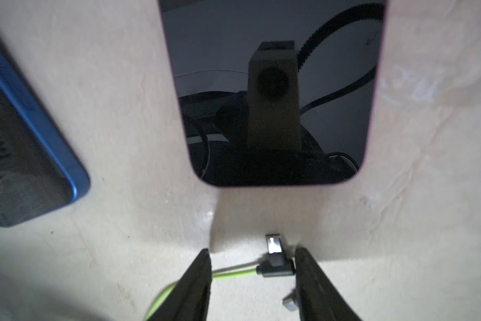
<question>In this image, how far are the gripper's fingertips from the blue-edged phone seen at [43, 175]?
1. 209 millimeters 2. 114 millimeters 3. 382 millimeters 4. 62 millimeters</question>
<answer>2.</answer>
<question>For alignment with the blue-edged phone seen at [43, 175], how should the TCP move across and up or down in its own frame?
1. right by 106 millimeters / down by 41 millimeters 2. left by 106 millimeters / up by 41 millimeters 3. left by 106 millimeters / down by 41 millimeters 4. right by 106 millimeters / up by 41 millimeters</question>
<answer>2.</answer>
